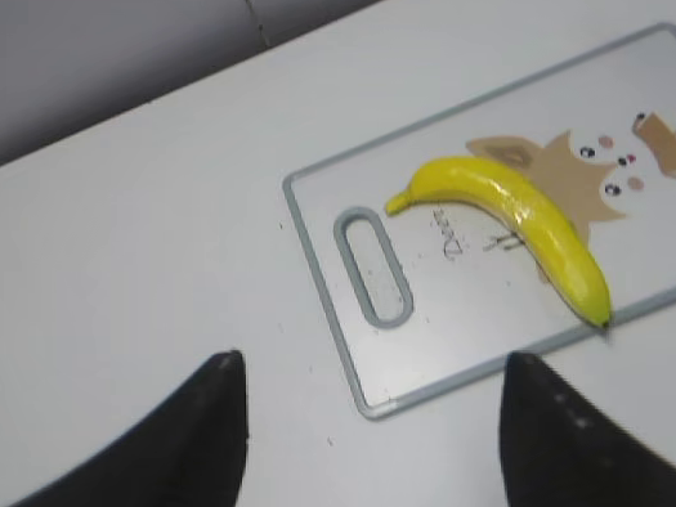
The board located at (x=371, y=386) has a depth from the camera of 452 millimeters.
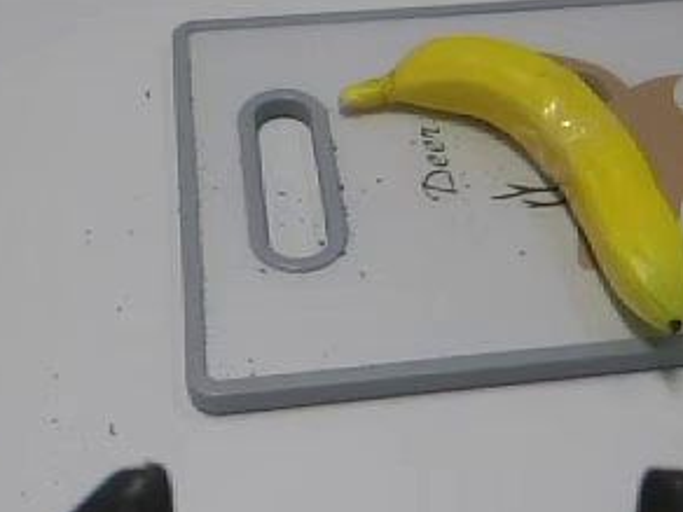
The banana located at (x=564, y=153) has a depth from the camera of 455 millimeters.
